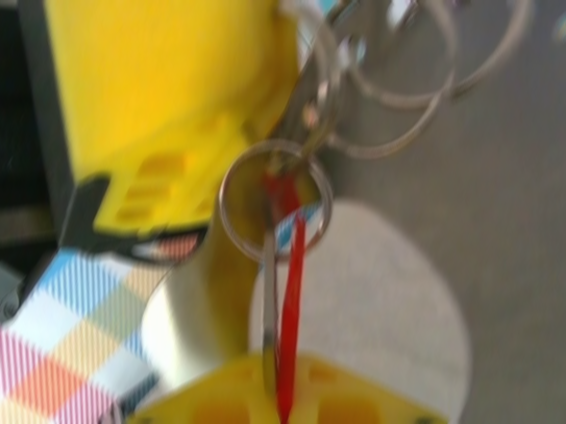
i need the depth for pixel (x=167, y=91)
6.1 cm.

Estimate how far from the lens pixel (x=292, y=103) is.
6.8 cm.

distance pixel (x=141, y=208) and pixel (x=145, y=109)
2.9 cm.

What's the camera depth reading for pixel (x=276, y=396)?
7.1 cm.

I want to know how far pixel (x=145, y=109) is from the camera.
6.2 cm.

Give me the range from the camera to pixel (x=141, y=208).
8.5 cm.

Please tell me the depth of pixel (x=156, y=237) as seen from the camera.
10.5 cm.

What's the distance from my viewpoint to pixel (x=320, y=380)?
7.6 cm.

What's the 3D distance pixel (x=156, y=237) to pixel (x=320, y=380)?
5.5 cm.

